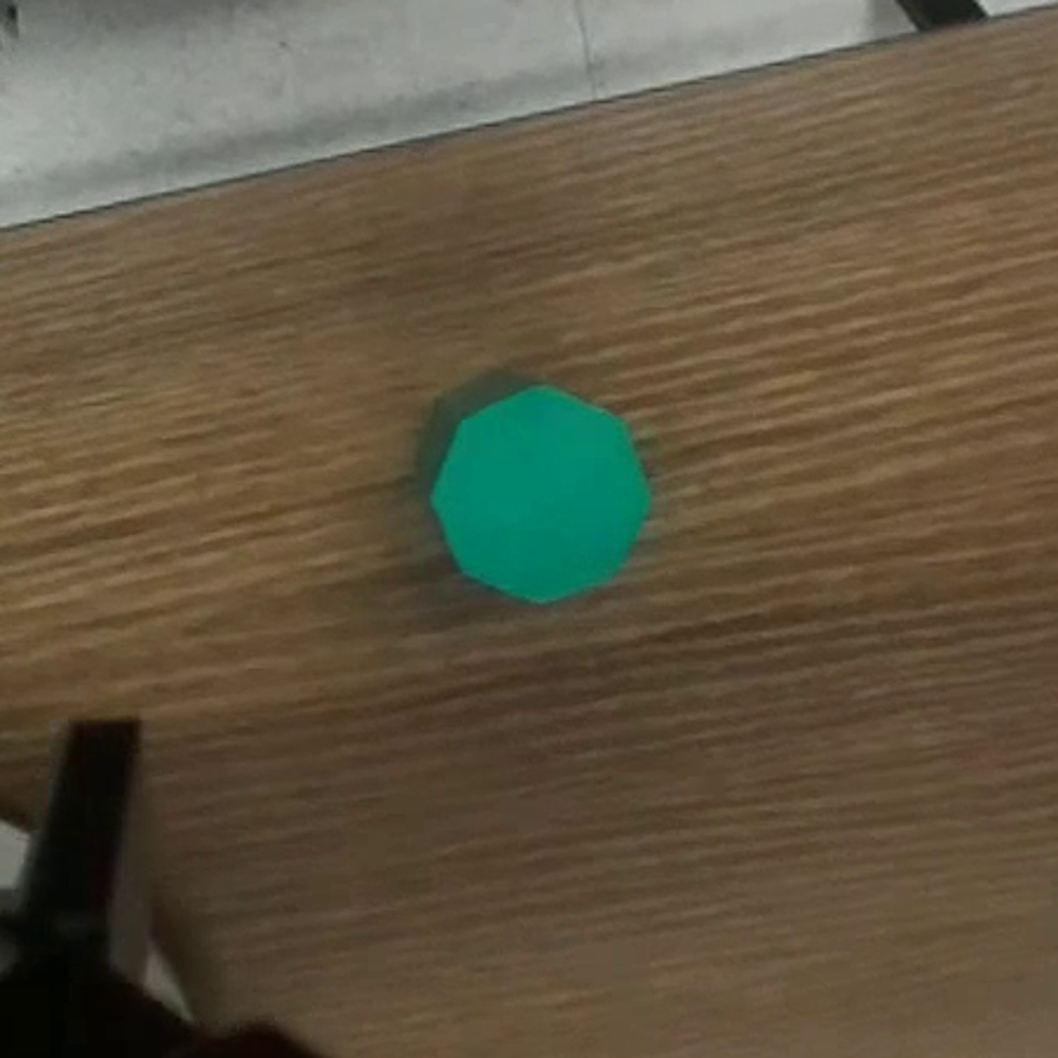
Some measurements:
For the green block at <536, 475>, the width is 4 centimetres.
In camera coordinates, the green block at <536, 475> has a depth of 32 centimetres.
